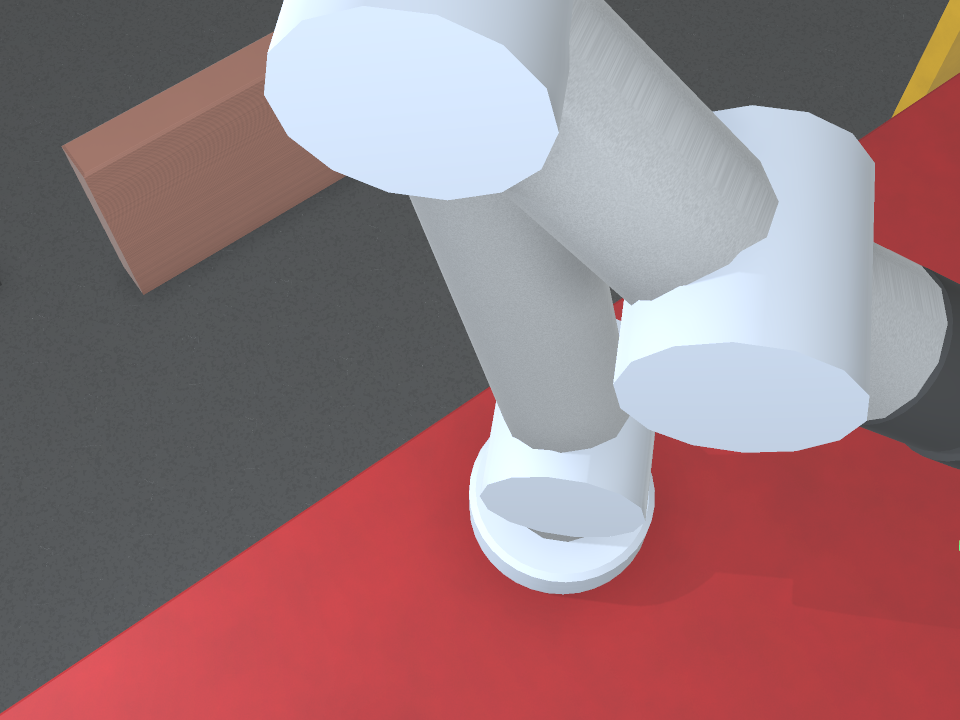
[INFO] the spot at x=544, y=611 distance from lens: 0.748 meters
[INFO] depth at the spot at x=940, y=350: 0.449 meters
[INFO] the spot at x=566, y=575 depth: 0.724 meters
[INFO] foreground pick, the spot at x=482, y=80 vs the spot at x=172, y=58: the spot at x=482, y=80
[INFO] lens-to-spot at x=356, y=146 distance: 0.374 meters
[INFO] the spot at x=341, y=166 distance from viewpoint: 0.386 meters
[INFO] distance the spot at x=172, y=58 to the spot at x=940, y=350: 1.904 meters
